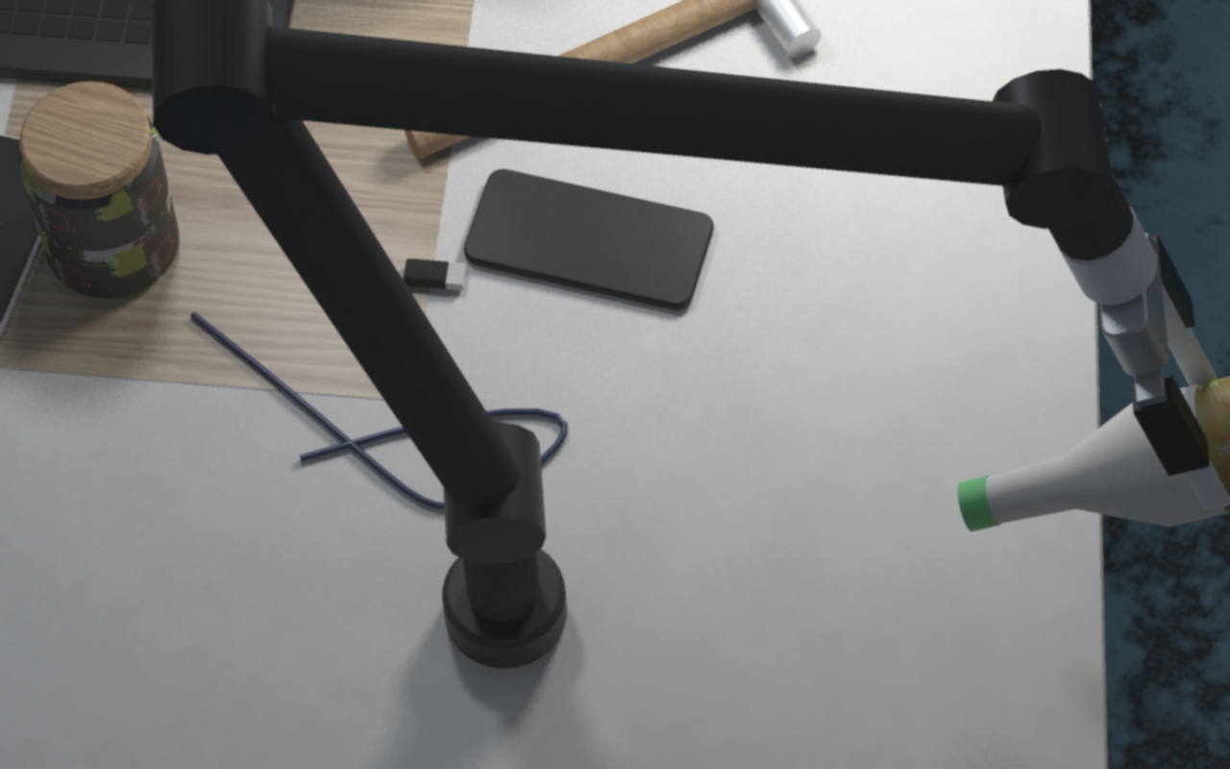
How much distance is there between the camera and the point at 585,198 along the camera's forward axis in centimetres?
234.5

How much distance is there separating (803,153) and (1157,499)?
0.39 meters

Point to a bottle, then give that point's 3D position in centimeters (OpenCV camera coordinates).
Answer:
(1108, 474), at (28.2, 5.1, 207.5)

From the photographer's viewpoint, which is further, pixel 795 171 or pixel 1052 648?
pixel 795 171

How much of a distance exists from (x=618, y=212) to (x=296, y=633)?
35.5 cm

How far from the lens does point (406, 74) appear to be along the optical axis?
67.21 inches

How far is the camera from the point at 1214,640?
314.2cm

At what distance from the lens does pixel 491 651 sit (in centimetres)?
216.3

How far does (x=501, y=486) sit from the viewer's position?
202.9cm

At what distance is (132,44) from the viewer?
7.902ft

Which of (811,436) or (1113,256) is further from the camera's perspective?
(811,436)

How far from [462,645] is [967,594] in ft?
1.01

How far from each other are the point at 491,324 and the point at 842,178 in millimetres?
251

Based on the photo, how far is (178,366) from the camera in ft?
7.54

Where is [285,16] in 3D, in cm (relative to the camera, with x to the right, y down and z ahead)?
(-21.9, -24.5, 241.9)

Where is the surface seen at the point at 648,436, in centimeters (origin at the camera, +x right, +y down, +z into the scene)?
(2.1, 3.3, 226.4)

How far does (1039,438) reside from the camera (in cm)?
225.8

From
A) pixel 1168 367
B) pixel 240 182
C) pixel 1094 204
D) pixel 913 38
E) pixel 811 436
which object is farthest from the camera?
pixel 1168 367

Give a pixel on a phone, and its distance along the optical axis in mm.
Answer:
(589, 238), 2329 mm
